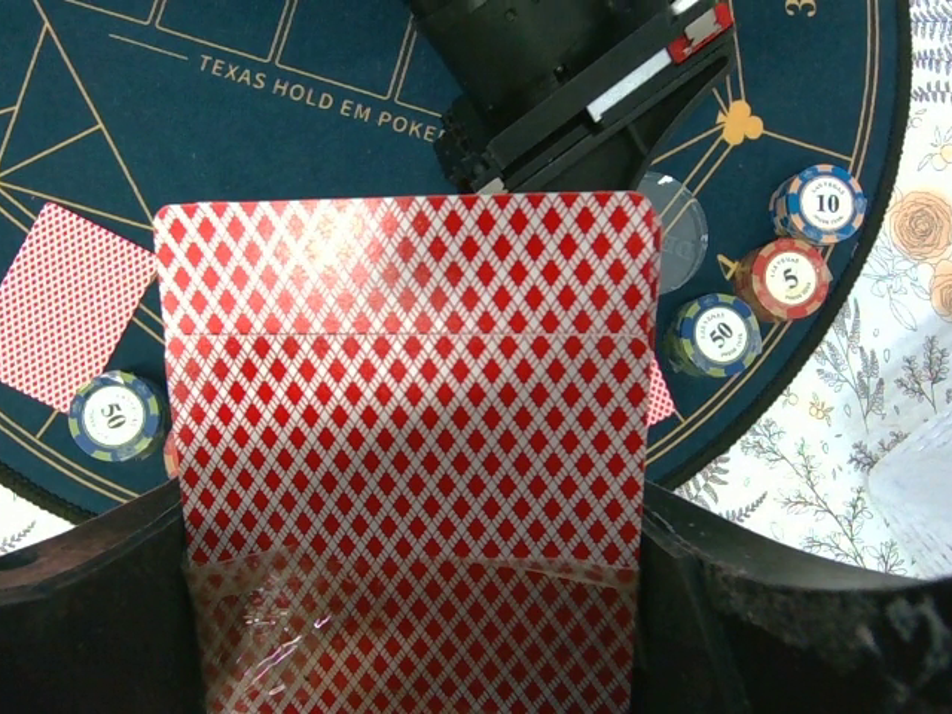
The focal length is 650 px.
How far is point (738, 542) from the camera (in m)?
0.08
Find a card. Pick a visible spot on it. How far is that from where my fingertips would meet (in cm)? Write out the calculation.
Where the fingertips would meet: pixel (408, 443), depth ≈ 14.9 cm
Card: pixel (45, 341), depth ≈ 31.0 cm
Forward = object depth - fingertip depth = 31.0 - 14.9 = 16.1 cm
Right of the fingertips ≈ -17.7 cm
Down from the fingertips ≈ -2.9 cm
Distance = √(forward² + right² + down²) = √(16.1² + (-17.7)² + (-2.9)²) = 24.1 cm
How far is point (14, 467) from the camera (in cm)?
30.7
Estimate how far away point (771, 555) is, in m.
0.07
